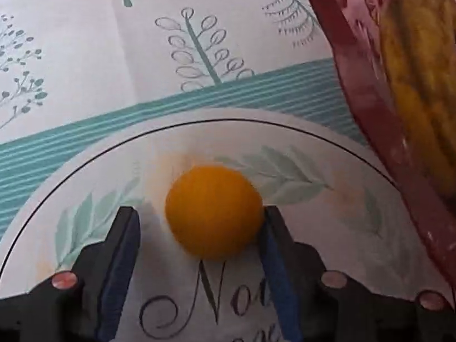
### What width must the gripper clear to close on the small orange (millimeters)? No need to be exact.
32 mm

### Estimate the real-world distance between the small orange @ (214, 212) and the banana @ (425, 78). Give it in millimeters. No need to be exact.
82 mm

